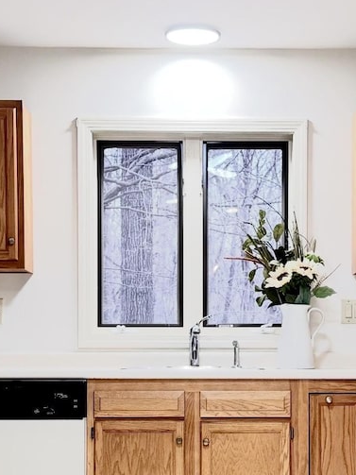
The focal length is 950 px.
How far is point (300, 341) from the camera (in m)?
4.473
